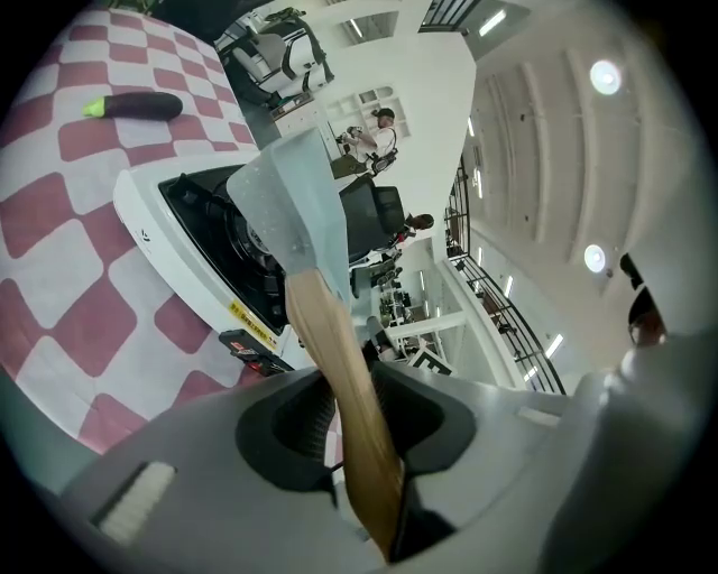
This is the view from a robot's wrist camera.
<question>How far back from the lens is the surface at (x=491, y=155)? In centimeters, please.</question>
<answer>around 464.9 cm</answer>
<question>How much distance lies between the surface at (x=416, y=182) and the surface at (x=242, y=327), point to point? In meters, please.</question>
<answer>around 3.584 m</answer>
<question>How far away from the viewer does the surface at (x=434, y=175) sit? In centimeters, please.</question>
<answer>around 271.7 cm</answer>
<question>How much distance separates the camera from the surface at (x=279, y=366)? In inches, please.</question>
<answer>around 7.9 in</answer>
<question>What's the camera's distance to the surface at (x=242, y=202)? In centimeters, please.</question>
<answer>around 10.4 cm</answer>
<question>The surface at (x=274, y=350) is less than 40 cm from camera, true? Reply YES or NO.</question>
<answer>YES</answer>
